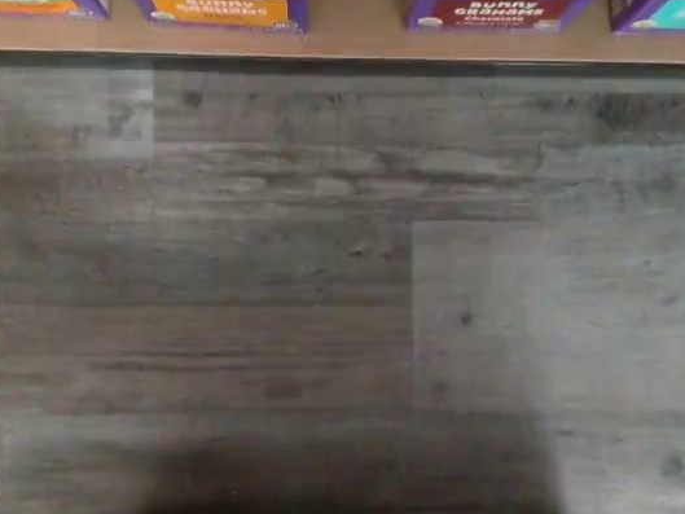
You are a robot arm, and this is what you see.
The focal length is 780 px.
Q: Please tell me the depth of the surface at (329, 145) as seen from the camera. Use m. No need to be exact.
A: approx. 0.76 m
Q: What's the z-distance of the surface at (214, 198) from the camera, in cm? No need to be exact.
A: approx. 75 cm
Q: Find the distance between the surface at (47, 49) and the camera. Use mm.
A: approx. 680 mm
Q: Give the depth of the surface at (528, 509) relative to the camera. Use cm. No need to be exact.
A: approx. 75 cm
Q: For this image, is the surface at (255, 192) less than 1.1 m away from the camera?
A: yes
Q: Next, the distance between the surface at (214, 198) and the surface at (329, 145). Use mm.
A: approx. 122 mm
